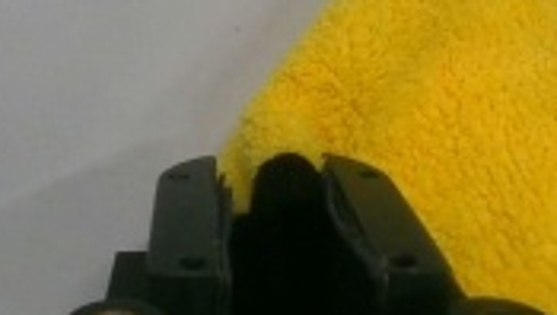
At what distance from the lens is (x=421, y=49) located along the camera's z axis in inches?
5.05

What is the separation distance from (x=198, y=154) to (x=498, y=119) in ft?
0.17

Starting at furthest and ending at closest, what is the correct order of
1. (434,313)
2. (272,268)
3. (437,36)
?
1. (437,36)
2. (272,268)
3. (434,313)

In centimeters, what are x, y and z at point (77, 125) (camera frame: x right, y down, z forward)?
(-3.6, -0.6, 12.0)

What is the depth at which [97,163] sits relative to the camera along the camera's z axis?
118 millimetres

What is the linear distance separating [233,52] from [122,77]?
0.078ft

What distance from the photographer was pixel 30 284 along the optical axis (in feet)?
0.34

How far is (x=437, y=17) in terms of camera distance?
13.4 cm

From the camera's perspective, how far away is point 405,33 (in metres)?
0.13

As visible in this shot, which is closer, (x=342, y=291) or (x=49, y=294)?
(x=342, y=291)

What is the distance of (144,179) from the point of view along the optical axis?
0.12 m

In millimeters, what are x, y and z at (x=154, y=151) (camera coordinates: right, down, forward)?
(-23, -1, 122)

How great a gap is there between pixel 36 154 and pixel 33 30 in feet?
0.09

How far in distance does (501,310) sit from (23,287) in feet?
0.23

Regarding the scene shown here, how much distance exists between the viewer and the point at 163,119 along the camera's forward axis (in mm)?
126

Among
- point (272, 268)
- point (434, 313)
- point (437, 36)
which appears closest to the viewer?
point (434, 313)

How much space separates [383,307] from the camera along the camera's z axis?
71 mm

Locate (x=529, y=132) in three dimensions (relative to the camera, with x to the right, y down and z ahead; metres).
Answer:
(0.042, -0.004, 0.123)

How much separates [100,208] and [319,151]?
0.04 meters

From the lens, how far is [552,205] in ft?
0.38

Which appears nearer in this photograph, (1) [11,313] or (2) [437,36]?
(1) [11,313]

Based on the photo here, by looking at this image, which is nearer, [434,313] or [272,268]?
[434,313]
